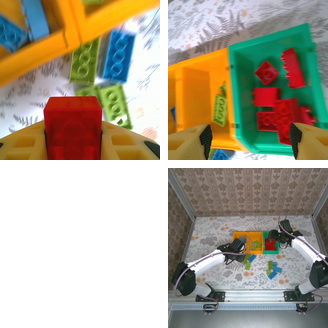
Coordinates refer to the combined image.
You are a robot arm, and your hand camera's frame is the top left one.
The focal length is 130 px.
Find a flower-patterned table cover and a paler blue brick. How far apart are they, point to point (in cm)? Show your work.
Flower-patterned table cover: pixel (12, 100), depth: about 18.2 cm
Paler blue brick: pixel (36, 18), depth: about 14.7 cm
Difference across the image: about 10.7 cm
Depth difference = 18.2 - 14.7 = 3.5 cm
Distance = sqrt(difference across the image^2 + depth difference^2) = sqrt(10.7^2 + 3.5^2) = 11.3 cm
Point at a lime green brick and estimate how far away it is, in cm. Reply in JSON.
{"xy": [84, 61], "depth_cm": 16.3}
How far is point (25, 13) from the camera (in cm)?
15.2
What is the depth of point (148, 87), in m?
0.18
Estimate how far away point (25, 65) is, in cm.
14.6
